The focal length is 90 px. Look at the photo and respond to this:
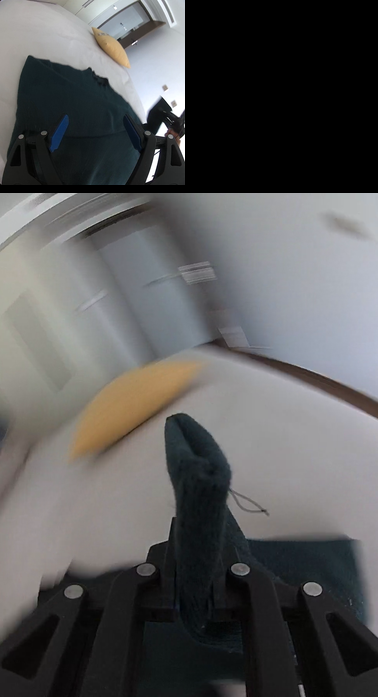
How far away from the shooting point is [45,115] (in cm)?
14.6

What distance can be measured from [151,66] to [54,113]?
211.9cm

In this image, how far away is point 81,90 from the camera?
247mm

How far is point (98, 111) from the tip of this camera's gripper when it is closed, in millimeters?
132

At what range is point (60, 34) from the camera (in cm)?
33.7

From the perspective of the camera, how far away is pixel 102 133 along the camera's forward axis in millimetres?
230

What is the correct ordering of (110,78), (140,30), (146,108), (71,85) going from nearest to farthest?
1. (71,85)
2. (110,78)
3. (146,108)
4. (140,30)

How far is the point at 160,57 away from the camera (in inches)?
58.06

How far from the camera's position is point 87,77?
1.017 feet

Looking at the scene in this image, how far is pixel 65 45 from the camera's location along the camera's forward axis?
32.5cm

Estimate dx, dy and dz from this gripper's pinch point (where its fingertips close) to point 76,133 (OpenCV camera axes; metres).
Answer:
(-0.039, 0.057, 0.046)

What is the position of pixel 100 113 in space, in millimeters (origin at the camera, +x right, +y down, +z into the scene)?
(24, 64, 262)

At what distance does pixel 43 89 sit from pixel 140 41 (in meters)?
2.866

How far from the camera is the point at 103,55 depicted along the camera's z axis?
2.152 ft

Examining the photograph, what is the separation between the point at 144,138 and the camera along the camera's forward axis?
6.3 cm

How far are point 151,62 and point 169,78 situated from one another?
24.28 inches

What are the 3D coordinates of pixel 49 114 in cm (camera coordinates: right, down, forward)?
(-8.4, 4.3, 15.2)

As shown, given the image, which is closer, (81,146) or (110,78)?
(81,146)

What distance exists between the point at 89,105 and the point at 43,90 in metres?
0.128

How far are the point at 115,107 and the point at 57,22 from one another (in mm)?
590

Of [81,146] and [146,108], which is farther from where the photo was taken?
[146,108]

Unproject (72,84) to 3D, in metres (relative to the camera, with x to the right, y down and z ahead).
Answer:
(-0.054, -0.023, 0.237)

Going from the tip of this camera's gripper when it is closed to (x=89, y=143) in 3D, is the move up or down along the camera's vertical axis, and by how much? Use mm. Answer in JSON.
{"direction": "down", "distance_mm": 90}

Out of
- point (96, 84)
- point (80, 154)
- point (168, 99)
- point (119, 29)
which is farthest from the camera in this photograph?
point (119, 29)

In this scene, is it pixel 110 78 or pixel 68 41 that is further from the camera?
pixel 110 78

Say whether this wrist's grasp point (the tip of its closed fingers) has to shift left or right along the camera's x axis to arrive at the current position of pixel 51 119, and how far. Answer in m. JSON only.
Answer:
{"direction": "left", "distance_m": 0.085}

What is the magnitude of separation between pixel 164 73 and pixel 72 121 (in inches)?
76.89
